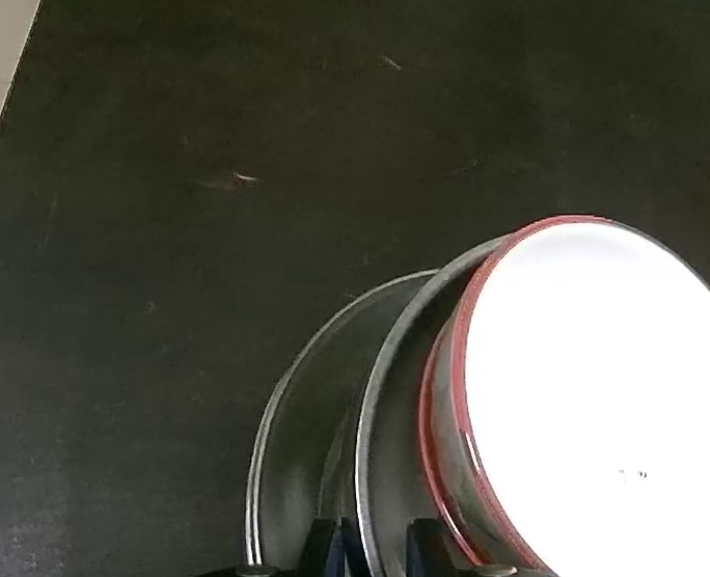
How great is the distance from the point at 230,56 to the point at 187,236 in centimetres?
8.4

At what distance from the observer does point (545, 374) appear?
146mm

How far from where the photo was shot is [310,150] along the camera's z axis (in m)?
0.275

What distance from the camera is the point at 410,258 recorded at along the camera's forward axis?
269mm

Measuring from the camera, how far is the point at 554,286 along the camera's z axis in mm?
155

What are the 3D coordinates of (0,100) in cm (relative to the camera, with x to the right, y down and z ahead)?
(-54.9, -29.9, 109.1)

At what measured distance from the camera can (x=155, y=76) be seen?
0.263 meters

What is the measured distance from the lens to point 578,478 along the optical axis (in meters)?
0.139

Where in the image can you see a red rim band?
[459, 384]

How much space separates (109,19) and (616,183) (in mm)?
230

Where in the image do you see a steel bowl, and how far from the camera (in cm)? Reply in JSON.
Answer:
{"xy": [306, 405], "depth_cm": 19.1}

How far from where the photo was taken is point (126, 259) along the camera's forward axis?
0.738ft

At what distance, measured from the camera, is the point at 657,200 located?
0.351m

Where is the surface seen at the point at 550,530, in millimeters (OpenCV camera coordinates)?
(35, 43, 132)

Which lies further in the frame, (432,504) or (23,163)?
(23,163)

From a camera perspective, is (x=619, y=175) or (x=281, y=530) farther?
(x=619, y=175)

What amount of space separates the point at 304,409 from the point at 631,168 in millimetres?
236

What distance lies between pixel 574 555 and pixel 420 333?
57 mm

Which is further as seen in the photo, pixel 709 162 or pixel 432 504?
pixel 709 162
